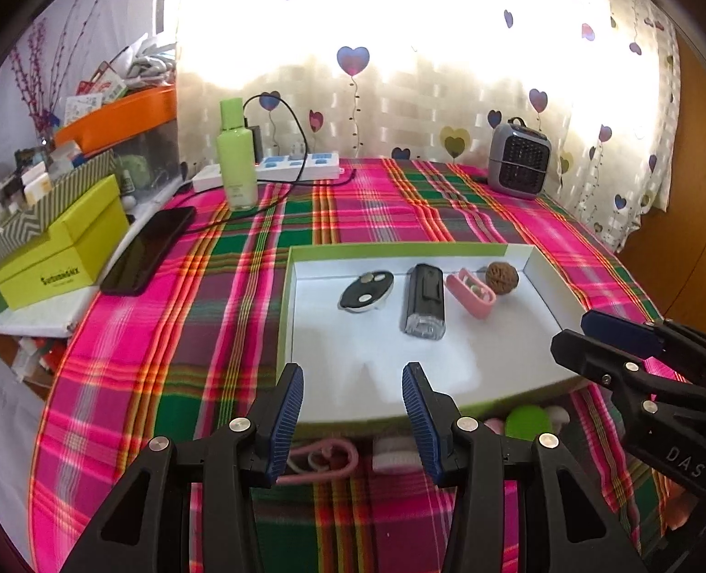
Find the difference in distance from the camera, pixel x=544, y=146 versus pixel x=347, y=441. Report lengths in mm. A rough figure will do. Spell it out. two hundred twenty-eight millimetres
Guess how far pixel x=221, y=457 is from the lens. Report lengths in mm. A rough figure will do. Spell it out. fifty-nine millimetres
what's the real distance pixel x=495, y=356 to pixel x=405, y=495
Report lengths in mm. A rough figure will do. Spell it out. one hundred twenty-one millimetres
How far from the camera would you say pixel x=495, y=356 is? Report lengths in mm. A rough figure will do. Spell it out. one hundred eighty-eight millimetres
